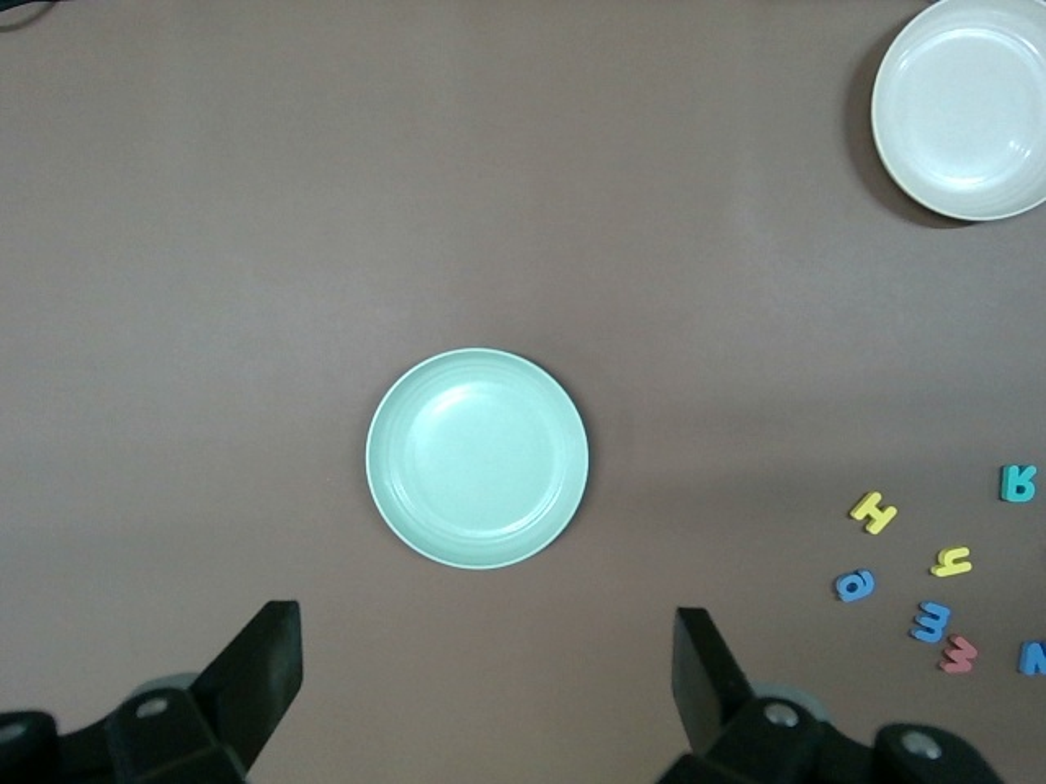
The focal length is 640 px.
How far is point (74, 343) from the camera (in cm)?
58.8
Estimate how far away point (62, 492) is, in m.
0.59
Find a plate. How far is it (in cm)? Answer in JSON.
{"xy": [478, 445], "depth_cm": 58.9}
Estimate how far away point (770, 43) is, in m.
0.58
